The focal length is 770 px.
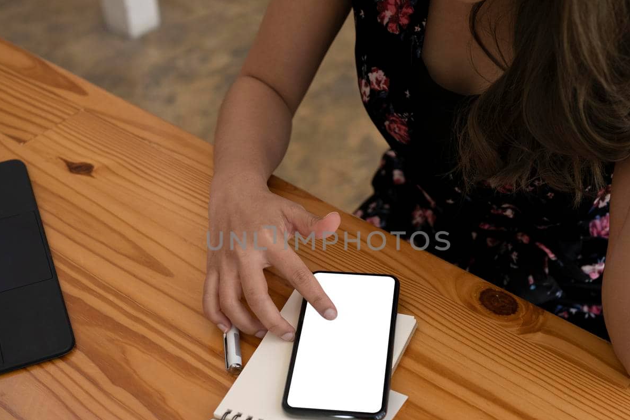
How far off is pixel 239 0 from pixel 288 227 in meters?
1.92

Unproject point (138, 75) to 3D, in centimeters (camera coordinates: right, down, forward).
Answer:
(-52, -40, 231)

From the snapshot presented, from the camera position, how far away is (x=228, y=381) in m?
0.70

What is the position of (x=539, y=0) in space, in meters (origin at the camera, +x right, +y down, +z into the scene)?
(0.21, -0.20, 0.73)

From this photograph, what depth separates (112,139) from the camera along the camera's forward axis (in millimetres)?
948

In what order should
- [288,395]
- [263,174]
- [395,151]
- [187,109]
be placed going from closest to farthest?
[288,395], [263,174], [395,151], [187,109]

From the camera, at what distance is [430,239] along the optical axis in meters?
1.10

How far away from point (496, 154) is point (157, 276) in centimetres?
39

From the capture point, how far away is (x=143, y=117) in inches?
38.6

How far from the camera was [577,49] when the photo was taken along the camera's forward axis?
673mm

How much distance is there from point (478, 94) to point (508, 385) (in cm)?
36

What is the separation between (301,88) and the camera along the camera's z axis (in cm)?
104

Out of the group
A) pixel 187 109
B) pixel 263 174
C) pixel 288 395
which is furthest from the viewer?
pixel 187 109

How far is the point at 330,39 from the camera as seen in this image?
104 cm

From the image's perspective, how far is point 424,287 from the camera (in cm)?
78

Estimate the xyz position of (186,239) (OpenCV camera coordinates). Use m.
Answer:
(-0.14, 0.03, 0.83)

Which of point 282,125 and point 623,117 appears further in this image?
point 282,125

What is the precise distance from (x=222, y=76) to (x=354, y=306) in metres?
1.67

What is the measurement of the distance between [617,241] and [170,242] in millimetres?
468

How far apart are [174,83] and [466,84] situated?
1500 millimetres

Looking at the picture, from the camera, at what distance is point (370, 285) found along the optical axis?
764mm

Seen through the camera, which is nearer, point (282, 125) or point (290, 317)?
point (290, 317)
